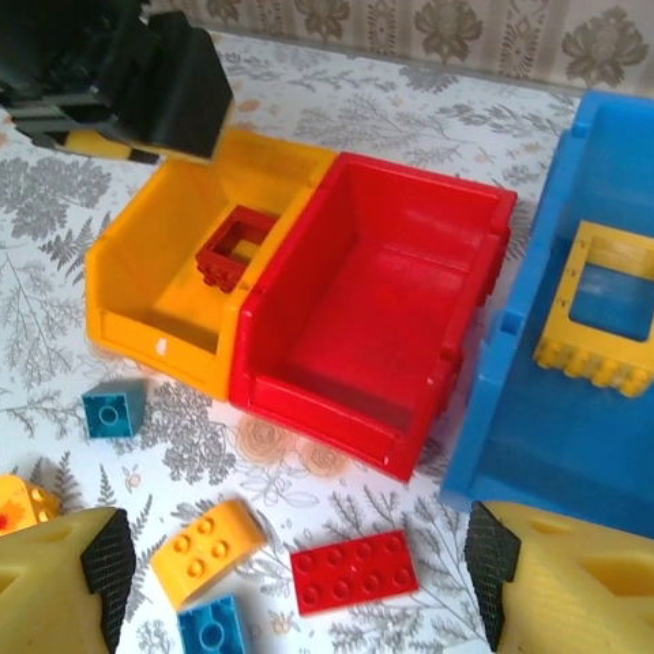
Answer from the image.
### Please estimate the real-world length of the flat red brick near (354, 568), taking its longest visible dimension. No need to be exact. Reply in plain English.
Taking its longest dimension, the flat red brick near (354, 568) measures about 0.06 meters.

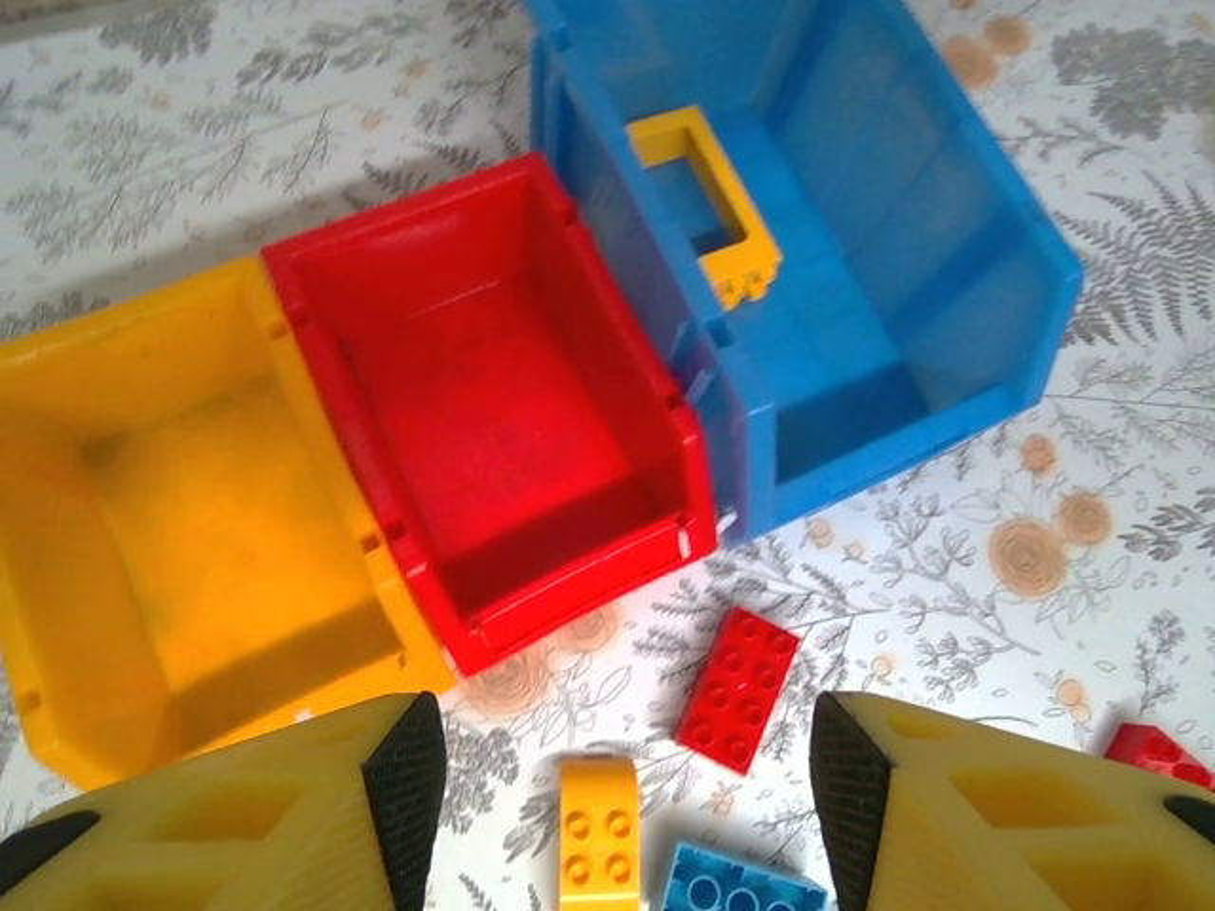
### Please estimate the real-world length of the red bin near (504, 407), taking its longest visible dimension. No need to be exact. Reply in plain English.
Taking its longest dimension, the red bin near (504, 407) measures about 0.18 meters.

